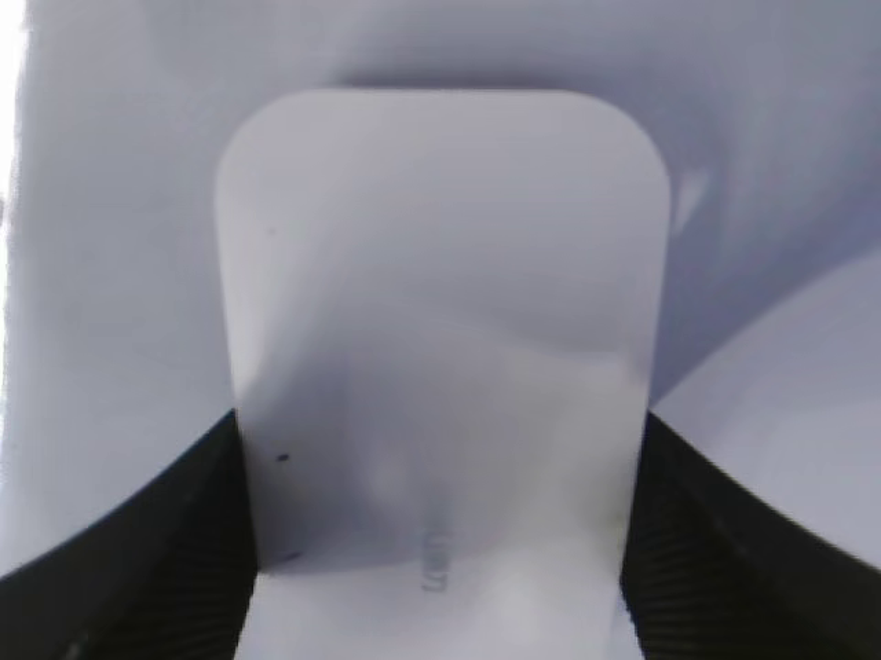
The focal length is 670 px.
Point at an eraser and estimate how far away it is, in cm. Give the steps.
Location: (442, 344)
Edge pixels: (231, 374), (649, 374)
Span in pixels = 649 - 231 = 418 px
Real span ≈ 6.2 cm
Distance from the camera = focal length × real span / span in pixels = 670 × 6.2 / 418 = 9.9 cm
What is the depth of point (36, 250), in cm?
12.0
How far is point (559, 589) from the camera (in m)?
0.12
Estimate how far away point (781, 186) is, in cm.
11.1
